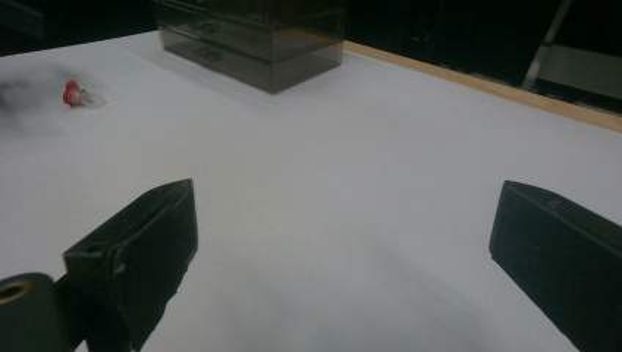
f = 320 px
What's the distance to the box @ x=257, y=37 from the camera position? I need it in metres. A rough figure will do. Close to 0.33m.
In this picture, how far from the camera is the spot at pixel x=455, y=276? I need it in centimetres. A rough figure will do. About 18cm.
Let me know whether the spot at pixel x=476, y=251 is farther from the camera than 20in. no
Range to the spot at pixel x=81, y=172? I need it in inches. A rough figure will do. The spot at pixel x=81, y=172 sits about 10in away.
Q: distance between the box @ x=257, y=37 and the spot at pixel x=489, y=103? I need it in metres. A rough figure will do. About 0.26m.
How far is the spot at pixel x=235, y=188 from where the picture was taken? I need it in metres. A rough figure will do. Depth: 0.23m.
